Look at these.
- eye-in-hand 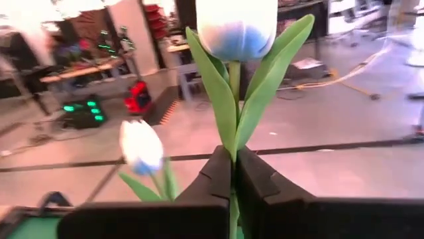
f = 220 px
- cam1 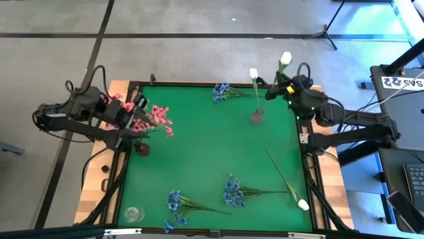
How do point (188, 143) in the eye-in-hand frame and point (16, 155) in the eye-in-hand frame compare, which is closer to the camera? Comparing point (188, 143) in the eye-in-hand frame with point (16, 155) in the eye-in-hand frame, the nearer to the camera is point (188, 143) in the eye-in-hand frame.
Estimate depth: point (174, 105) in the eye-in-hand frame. The distance between the lens and point (174, 105) in the eye-in-hand frame is 3.24 metres.
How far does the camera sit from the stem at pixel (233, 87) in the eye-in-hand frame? The stem at pixel (233, 87) in the eye-in-hand frame lies at roughly 0.10 metres from the camera.
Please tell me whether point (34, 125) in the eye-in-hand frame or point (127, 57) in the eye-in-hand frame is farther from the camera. Between point (34, 125) in the eye-in-hand frame and point (127, 57) in the eye-in-hand frame, the greater distance from the camera belongs to point (34, 125) in the eye-in-hand frame.
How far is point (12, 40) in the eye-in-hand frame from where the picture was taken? As far as I can tell, point (12, 40) in the eye-in-hand frame is 3.15 metres from the camera.
